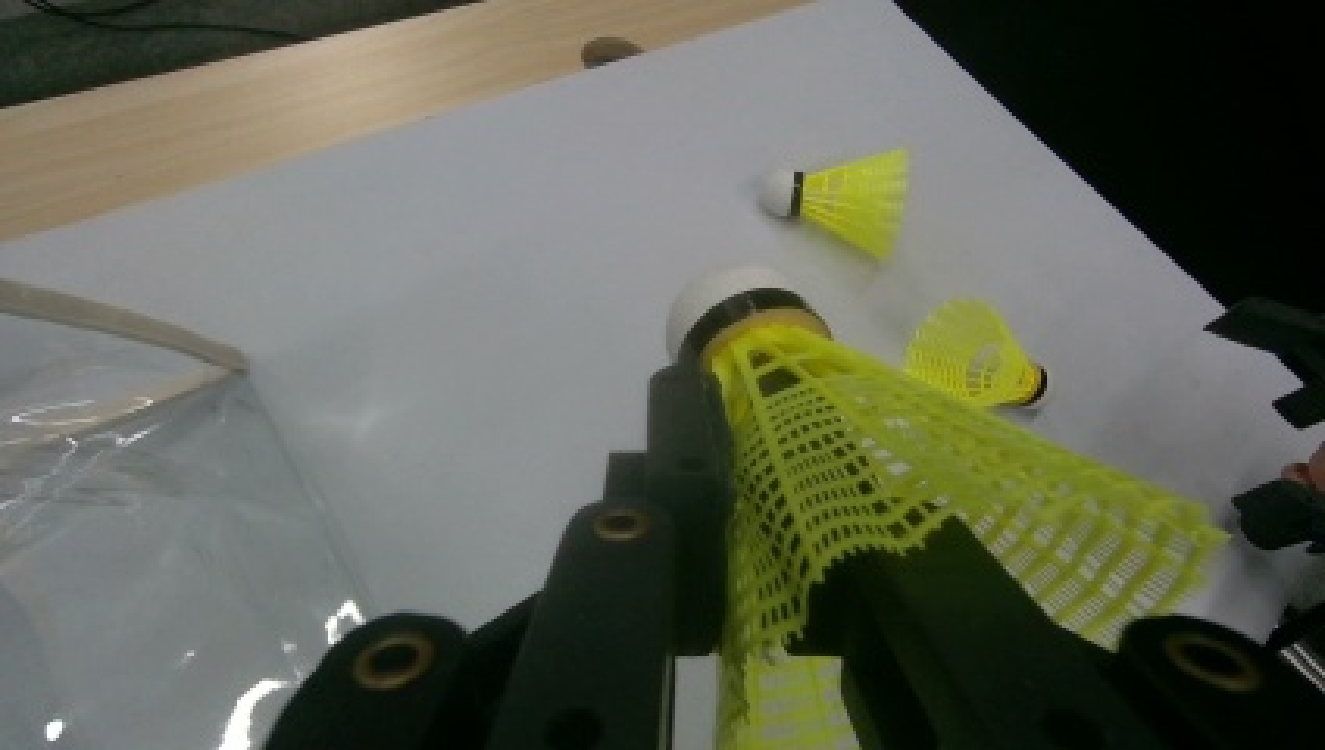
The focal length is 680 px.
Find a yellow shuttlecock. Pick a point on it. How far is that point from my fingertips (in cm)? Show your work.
Where the fingertips would meet: pixel (721, 420), depth ≈ 11.4 cm
Yellow shuttlecock: pixel (967, 357), depth ≈ 37.6 cm
Forward = object depth - fingertip depth = 37.6 - 11.4 = 26.2 cm
Right of the fingertips ≈ 15.9 cm
Down from the fingertips ≈ -1.7 cm
Total distance = √(forward² + right² + down²) = √(26.2² + 15.9² + (-1.7)²) = 30.7 cm
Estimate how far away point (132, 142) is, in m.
0.354
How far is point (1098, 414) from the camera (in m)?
0.405
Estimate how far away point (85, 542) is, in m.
0.251
